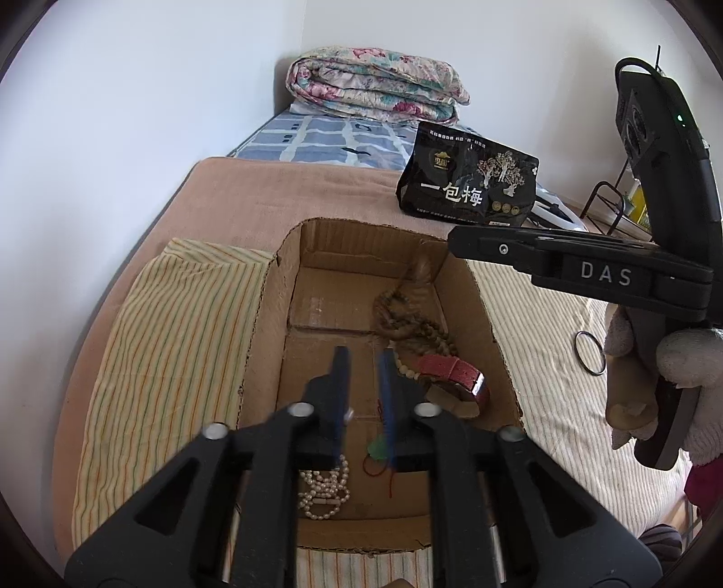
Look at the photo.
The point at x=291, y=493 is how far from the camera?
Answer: Roughly 4.9 cm.
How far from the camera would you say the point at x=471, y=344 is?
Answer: The camera is 22.5 cm from the point at x=471, y=344.
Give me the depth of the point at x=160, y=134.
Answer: 29.6 cm from the camera.
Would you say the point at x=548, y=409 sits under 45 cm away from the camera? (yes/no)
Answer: yes
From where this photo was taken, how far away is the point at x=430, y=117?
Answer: Its depth is about 98.4 cm.
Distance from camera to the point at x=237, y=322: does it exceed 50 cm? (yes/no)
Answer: no
